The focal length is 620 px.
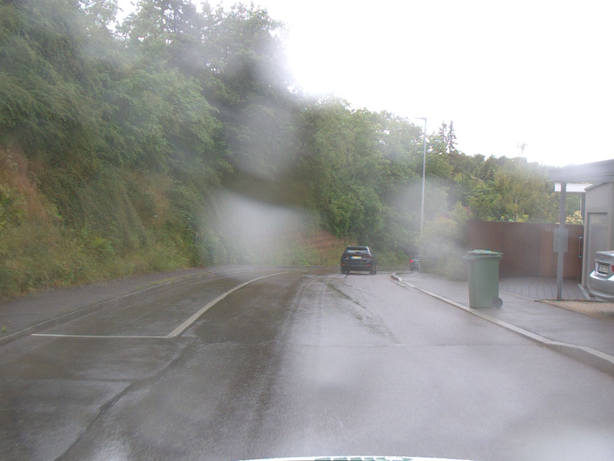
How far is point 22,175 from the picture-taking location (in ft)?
46.4

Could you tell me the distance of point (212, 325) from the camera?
963 cm

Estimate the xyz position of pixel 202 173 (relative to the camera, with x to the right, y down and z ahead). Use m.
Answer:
(-5.81, -3.04, 34.73)

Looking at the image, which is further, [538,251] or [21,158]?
[538,251]

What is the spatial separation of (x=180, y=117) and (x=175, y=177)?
8.73 ft

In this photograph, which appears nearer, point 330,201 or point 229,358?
point 229,358

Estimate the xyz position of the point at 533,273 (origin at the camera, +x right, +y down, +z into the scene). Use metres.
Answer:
(7.73, 1.41, 20.88)

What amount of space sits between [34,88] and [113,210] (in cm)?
484

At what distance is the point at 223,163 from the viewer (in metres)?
37.5

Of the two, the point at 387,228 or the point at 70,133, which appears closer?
the point at 70,133

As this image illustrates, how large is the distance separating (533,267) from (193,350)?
16.1 meters

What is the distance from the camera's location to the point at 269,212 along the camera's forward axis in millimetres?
47210

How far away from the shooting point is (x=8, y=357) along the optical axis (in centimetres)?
703

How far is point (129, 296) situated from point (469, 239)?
12.6m

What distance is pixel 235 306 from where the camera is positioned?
39.3ft

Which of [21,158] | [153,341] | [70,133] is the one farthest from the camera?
[70,133]

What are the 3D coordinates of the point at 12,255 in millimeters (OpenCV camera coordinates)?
(-5524, 449, 11875)

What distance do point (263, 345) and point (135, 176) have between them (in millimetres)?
17420

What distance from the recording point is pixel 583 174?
11.4 meters

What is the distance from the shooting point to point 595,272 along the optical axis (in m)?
10.7

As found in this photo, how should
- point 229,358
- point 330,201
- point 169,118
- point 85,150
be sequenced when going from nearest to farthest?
point 229,358 < point 85,150 < point 169,118 < point 330,201

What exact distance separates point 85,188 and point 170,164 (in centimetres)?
1284

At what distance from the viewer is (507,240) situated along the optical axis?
21154 millimetres
